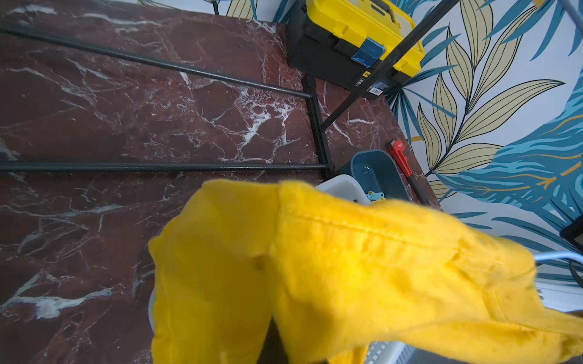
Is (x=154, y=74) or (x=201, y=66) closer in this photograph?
(x=154, y=74)

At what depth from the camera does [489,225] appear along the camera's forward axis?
631 mm

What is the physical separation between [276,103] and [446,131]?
55.9 cm

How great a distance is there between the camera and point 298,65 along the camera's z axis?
549 mm

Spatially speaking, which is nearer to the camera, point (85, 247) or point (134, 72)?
point (85, 247)

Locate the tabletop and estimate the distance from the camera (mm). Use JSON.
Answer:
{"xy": [126, 110], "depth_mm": 337}

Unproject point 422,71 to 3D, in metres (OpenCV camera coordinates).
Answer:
(0.427, -0.335, 0.663)

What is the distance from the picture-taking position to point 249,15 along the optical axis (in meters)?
0.555

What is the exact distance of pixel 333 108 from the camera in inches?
23.21

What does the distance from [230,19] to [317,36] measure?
0.744ft

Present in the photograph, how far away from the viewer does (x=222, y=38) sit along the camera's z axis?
47.7 centimetres

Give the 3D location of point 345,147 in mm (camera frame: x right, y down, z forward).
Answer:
(148, -87, 561)

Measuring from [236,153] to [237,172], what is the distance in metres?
0.037

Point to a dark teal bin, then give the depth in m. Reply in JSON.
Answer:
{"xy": [378, 170], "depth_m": 0.558}

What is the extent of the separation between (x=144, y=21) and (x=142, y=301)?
475 millimetres

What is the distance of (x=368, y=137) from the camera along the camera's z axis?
624 mm

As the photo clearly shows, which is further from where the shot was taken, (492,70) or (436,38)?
(436,38)

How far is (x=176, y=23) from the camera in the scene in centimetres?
43.4

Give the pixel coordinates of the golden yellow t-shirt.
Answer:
[347, 267]

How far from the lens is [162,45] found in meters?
0.403
